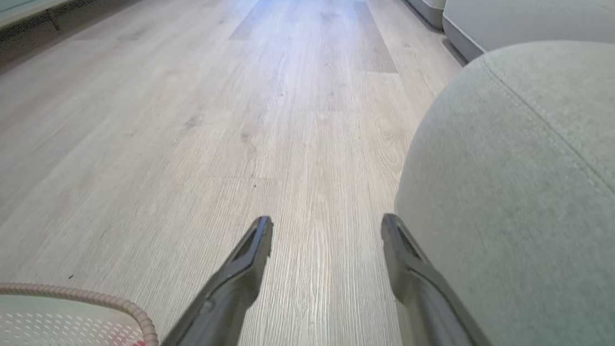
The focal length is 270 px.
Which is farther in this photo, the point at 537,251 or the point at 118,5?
the point at 118,5

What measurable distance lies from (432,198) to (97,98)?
1.100 meters

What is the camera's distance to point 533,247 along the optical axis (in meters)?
0.152

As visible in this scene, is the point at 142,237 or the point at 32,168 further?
the point at 32,168

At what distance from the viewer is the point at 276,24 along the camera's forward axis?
1582 mm

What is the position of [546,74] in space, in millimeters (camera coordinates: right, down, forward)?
(193, -80, 211)

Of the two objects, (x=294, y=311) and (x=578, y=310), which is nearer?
(x=578, y=310)

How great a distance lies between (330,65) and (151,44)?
862mm

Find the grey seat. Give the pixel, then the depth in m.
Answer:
(552, 201), 0.149 m

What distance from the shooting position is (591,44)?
24.0 cm

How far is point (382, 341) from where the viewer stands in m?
0.389

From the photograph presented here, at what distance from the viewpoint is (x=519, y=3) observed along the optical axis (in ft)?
2.513

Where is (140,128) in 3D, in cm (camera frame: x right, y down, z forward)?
(-47.5, -12.6, 81.4)

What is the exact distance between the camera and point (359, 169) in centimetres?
66.6

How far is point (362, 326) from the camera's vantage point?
0.406 meters

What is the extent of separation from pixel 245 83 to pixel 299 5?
47.78 inches

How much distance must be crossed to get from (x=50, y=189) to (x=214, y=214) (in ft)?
1.308

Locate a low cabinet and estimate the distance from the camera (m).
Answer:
[19, 2], 1.134 m

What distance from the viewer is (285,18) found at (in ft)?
5.486
